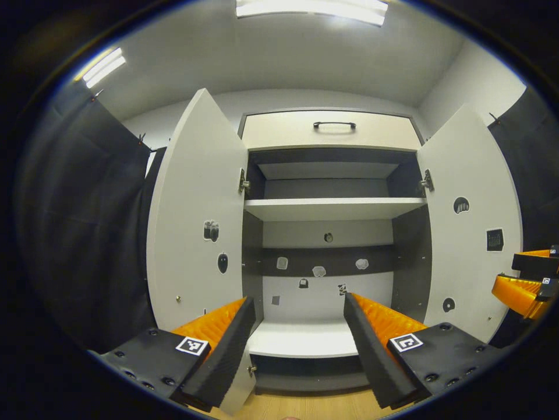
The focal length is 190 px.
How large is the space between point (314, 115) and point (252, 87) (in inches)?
63.01

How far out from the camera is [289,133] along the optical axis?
0.477 metres

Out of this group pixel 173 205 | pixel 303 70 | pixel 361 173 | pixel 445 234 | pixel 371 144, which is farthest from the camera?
pixel 303 70

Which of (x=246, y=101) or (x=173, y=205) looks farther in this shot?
(x=246, y=101)

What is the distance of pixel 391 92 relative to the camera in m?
1.338

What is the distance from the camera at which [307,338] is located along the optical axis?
0.472 metres

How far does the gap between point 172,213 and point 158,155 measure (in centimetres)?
86.5

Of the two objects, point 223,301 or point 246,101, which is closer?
point 223,301

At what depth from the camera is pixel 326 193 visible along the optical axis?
2.281 feet

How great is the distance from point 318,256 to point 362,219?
8.71 inches

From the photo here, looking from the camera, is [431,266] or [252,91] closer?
[431,266]

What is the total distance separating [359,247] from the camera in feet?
2.043

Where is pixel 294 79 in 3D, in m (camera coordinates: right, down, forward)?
(0.111, -1.467, 1.418)

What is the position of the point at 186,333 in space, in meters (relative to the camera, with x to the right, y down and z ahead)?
(-0.062, 0.088, 0.082)

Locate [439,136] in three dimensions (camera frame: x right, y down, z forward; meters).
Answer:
(0.390, -0.212, 0.297)

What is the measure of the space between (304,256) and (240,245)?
11.42 inches

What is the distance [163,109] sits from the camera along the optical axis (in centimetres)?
141.8

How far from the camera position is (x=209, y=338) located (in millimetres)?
81

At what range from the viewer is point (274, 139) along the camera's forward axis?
48.0cm

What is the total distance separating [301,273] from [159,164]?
0.892m

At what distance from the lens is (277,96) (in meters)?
1.450

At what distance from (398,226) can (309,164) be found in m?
0.399

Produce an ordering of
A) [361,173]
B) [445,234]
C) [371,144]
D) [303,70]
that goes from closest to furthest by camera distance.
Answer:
[445,234], [371,144], [361,173], [303,70]
